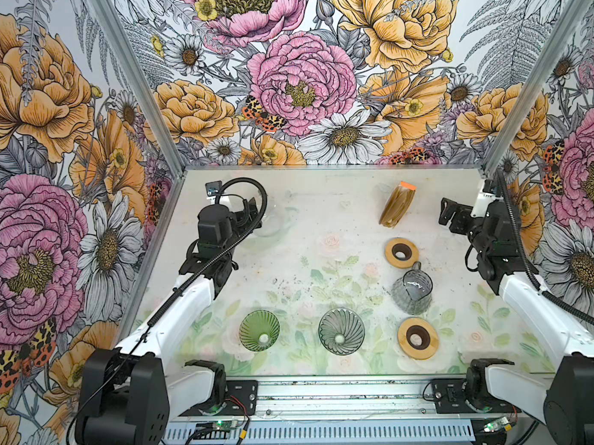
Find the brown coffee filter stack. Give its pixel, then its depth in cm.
(398, 204), 104.4 cm
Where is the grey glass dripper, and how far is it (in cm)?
(342, 331), 83.0 cm
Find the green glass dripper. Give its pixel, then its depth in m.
(260, 329), 0.818 m
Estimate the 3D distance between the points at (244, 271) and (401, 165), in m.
0.729
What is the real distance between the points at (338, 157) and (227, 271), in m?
0.732
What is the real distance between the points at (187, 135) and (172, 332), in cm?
86.4
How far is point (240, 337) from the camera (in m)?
0.767
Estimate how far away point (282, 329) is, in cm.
85.4
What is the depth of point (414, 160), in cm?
128.1
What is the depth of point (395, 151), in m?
1.253
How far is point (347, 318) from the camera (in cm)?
81.3
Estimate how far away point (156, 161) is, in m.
1.137
